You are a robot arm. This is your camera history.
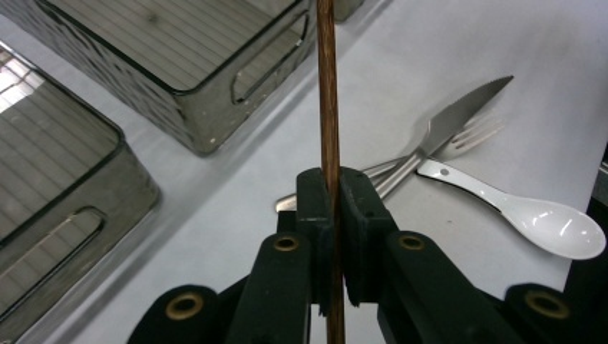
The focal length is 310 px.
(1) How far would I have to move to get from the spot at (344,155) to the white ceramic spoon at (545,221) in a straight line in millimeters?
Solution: 157 mm
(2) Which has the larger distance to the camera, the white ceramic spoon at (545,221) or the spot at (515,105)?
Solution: the spot at (515,105)
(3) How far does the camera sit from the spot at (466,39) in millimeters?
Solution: 318 mm
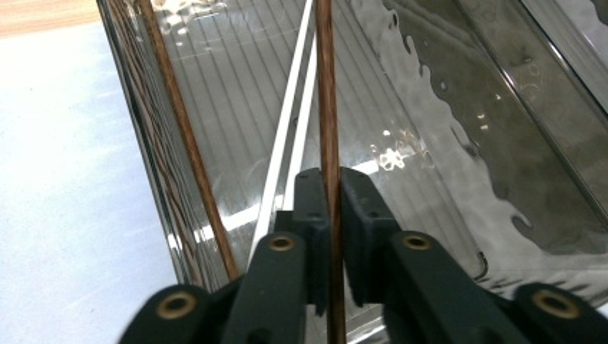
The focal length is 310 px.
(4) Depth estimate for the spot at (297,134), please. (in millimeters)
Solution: 193 mm
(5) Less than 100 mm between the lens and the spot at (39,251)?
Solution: no
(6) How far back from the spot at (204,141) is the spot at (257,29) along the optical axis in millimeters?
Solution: 30 mm
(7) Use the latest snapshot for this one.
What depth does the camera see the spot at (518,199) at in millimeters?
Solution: 153 mm
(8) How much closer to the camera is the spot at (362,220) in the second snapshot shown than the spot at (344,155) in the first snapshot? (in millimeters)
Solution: 166 mm
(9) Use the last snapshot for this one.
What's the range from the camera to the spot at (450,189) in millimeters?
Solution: 196 mm
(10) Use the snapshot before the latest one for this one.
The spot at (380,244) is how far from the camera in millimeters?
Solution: 76 mm
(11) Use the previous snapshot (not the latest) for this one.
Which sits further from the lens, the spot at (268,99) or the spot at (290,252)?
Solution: the spot at (268,99)
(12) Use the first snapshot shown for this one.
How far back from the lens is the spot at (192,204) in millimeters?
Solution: 214 mm
